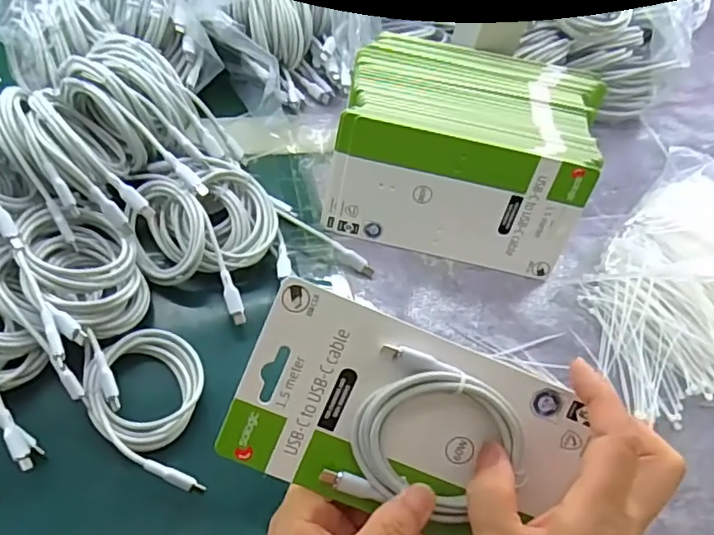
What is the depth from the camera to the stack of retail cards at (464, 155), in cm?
47.6
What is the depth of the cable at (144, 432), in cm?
38.2
